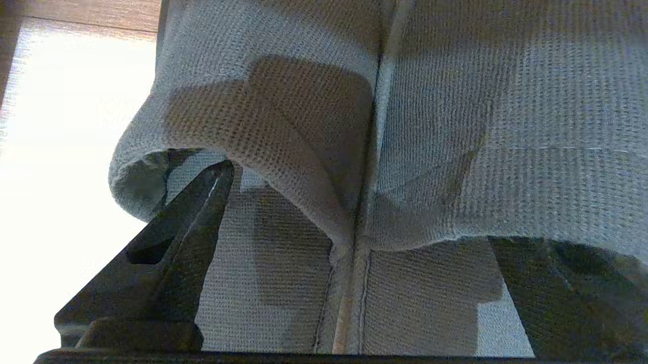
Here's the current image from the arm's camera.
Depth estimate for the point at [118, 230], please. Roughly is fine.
About 0.16 m from the camera.
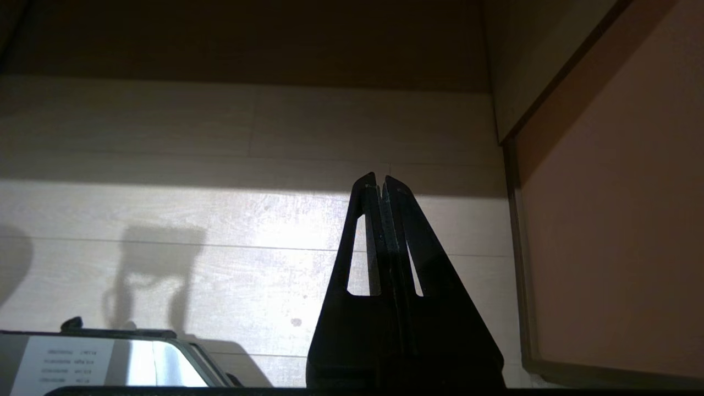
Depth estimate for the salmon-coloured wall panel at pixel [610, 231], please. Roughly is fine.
About 0.46 m from the camera.
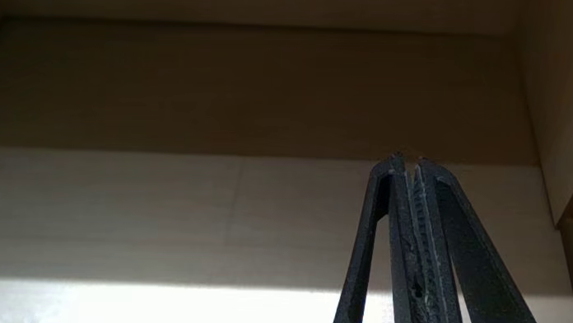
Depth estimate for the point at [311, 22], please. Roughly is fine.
About 1.21 m from the camera.
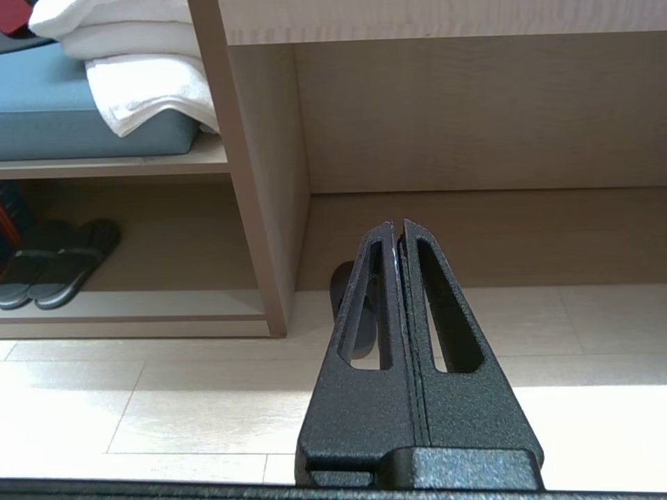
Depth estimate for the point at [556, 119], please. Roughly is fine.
About 1.14 m from the camera.
